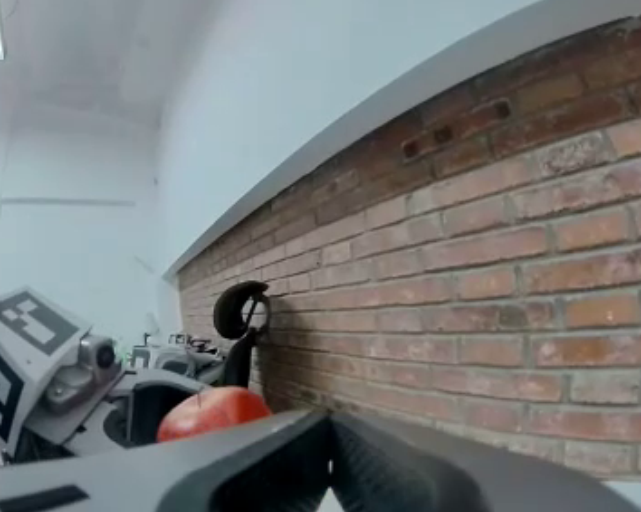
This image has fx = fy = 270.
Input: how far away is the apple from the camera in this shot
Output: Approximately 5.7 inches.
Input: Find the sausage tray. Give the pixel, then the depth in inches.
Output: No sausage tray in view, so I can't say.
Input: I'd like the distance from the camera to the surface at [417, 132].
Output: Looks like 20.1 inches.
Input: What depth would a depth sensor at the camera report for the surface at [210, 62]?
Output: Its depth is about 46.6 inches.
